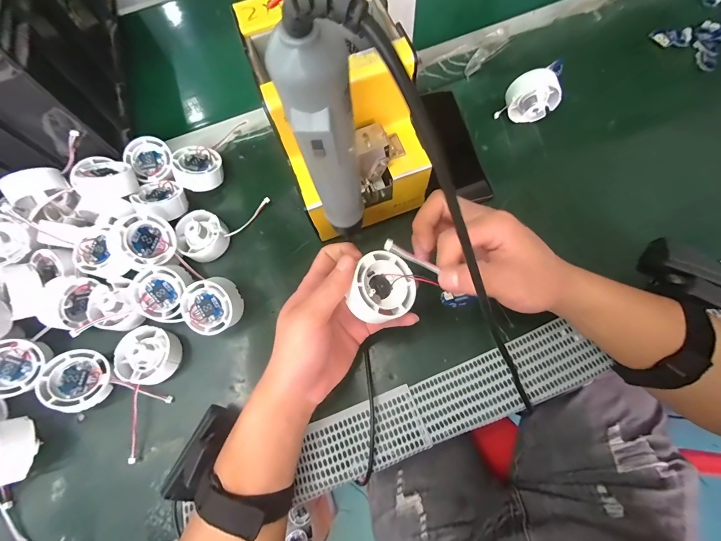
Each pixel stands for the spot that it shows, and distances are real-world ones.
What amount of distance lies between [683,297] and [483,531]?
336 millimetres

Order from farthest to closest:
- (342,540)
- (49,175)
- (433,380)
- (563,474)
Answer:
(342,540), (563,474), (49,175), (433,380)

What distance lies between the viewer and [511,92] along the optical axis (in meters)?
0.386

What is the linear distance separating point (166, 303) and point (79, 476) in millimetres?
182

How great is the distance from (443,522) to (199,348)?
35.9cm

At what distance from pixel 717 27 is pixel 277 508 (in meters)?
0.736

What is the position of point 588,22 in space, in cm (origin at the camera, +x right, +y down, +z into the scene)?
(30.5, -33.1, 43.5)

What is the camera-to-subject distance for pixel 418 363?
1.042 ft

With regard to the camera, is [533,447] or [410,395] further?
[533,447]

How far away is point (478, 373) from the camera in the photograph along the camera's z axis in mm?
306

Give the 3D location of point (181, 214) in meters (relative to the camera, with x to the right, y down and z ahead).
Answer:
(-0.207, -0.064, 0.377)

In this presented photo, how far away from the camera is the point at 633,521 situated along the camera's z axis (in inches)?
14.29

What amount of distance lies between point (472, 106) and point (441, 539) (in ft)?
1.740

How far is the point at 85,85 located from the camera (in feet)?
1.278

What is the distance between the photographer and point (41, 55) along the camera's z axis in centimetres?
32.5

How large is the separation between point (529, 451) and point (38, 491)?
1.821ft

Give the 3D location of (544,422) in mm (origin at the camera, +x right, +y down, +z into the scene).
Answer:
(250, 206, 443)

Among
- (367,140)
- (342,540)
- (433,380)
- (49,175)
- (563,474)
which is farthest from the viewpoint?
(342,540)

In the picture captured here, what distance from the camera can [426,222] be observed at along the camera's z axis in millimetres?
255

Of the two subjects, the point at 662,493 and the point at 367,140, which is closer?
the point at 367,140

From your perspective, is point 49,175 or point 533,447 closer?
point 49,175

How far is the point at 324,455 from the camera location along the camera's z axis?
291 mm

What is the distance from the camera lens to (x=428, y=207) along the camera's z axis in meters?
0.257
